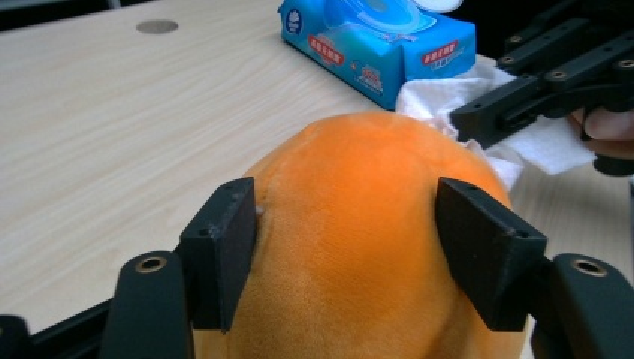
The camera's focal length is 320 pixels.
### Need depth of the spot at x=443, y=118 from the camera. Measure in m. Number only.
0.146

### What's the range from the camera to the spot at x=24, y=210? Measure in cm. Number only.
19.4

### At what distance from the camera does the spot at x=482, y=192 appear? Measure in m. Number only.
0.084

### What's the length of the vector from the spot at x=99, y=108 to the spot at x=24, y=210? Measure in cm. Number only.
11.2

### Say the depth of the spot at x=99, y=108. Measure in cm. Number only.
27.3

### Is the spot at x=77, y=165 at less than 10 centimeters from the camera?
No

